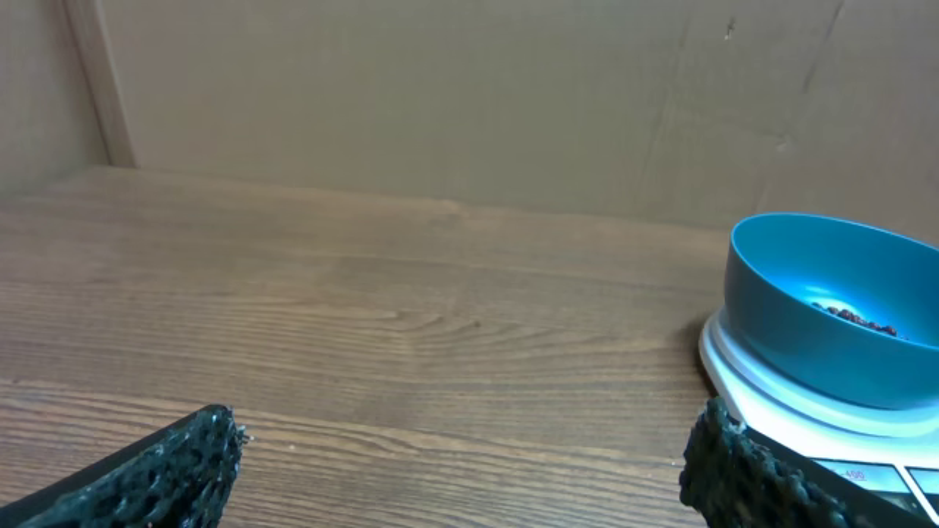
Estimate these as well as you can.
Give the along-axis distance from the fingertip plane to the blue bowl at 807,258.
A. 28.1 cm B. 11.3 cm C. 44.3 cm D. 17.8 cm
A. 28.1 cm
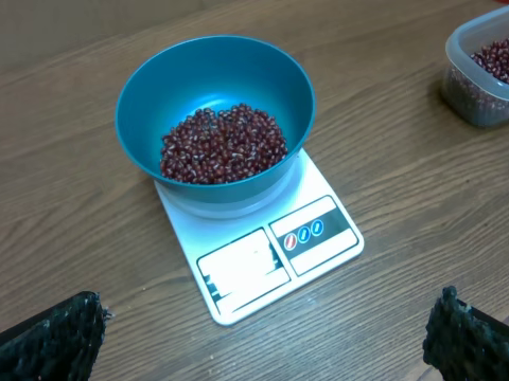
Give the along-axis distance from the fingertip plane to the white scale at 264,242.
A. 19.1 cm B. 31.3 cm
A. 19.1 cm
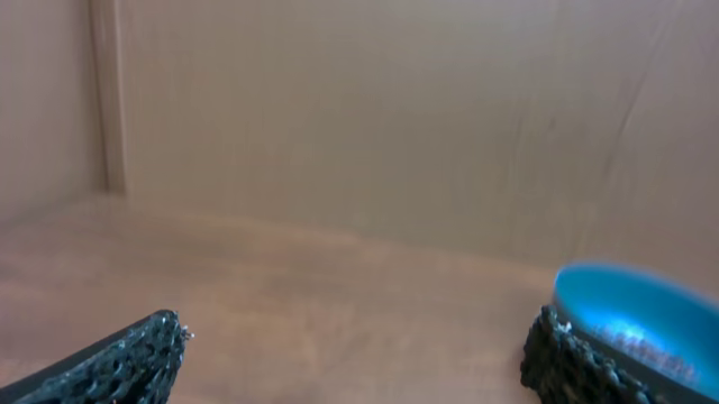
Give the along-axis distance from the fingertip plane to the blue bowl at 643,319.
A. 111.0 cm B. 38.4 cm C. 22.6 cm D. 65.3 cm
C. 22.6 cm
